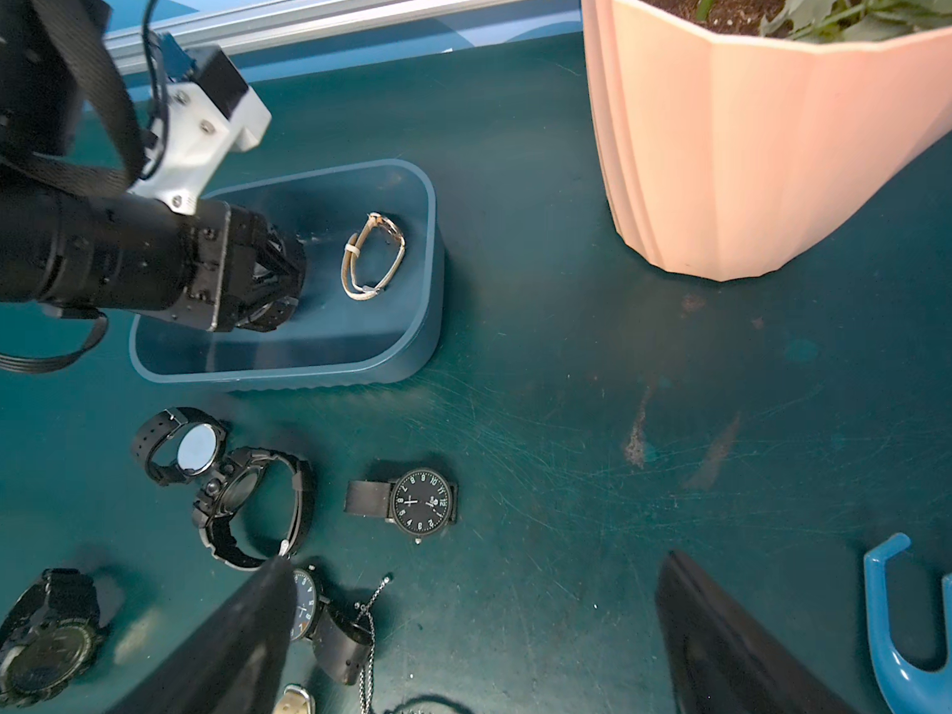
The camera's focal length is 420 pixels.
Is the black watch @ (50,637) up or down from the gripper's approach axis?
down
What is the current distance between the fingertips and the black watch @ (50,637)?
360 millimeters
